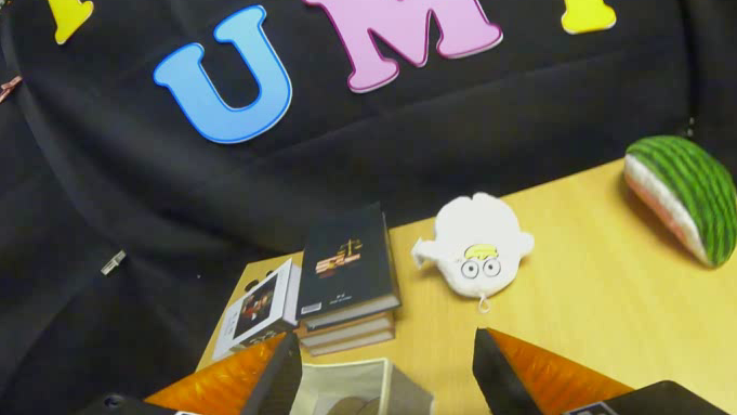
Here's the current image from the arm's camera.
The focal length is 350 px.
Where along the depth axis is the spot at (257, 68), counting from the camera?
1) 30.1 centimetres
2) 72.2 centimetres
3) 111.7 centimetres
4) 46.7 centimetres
2
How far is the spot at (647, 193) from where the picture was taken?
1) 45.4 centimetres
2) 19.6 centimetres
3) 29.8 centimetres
1
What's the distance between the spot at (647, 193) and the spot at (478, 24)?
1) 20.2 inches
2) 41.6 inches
1
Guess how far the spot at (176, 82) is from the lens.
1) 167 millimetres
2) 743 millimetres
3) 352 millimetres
2
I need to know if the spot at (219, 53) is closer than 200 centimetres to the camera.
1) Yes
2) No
1
